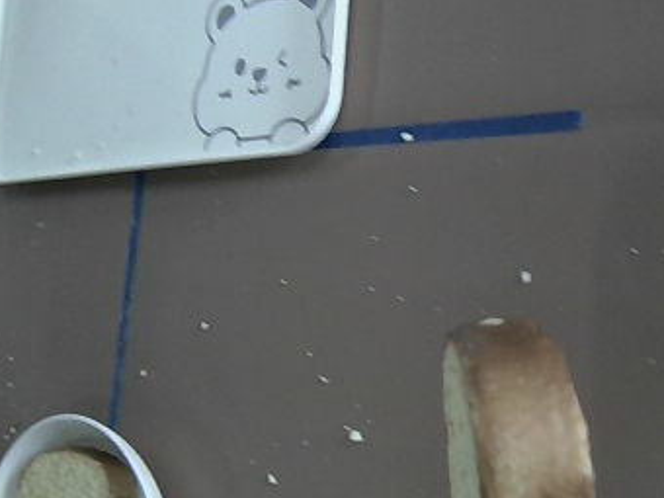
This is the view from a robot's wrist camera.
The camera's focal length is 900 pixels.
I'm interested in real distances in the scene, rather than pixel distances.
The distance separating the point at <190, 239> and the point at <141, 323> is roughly 67 mm.
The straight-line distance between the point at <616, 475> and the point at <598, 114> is 163 mm.
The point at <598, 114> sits 407 mm from the camera.
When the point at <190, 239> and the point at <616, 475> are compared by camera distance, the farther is the point at <190, 239>.
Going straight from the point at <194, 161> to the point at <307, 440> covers 194 mm.
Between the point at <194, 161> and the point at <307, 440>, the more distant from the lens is the point at <194, 161>.
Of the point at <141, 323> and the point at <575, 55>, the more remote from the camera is the point at <141, 323>.
